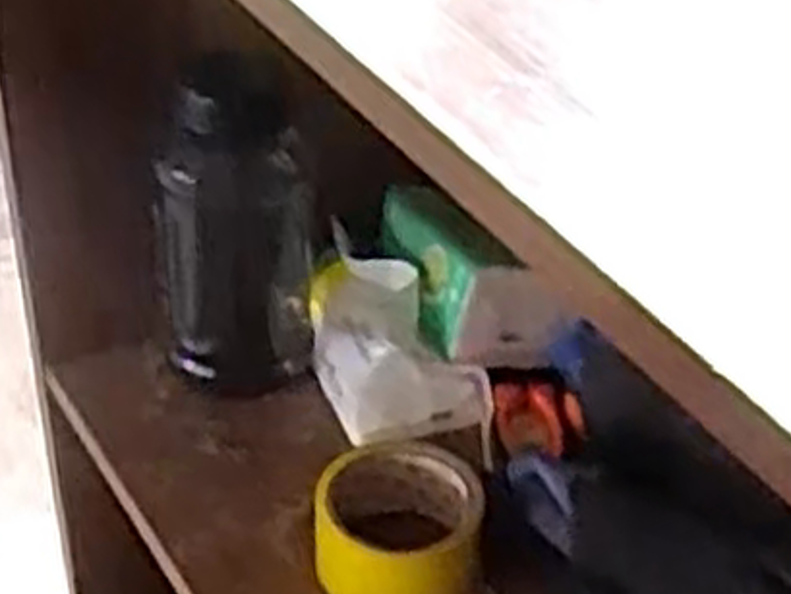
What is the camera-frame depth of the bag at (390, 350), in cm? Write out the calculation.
Edges: (398, 259), (398, 439)
True size across the line of sight: about 11.9 cm
Apparent size = 439 - 259 = 180 px
Focal length: about 1380 px
Depth = focal length * true size / apparent size = 1380 * 11.9 / 180 = 91.2 cm
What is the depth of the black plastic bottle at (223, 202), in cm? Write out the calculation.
Edges: (232, 53), (232, 395)
True size across the line of sight: about 21.2 cm
Apparent size = 395 - 53 = 342 px
Depth = focal length * true size / apparent size = 1380 * 21.2 / 342 = 85.5 cm
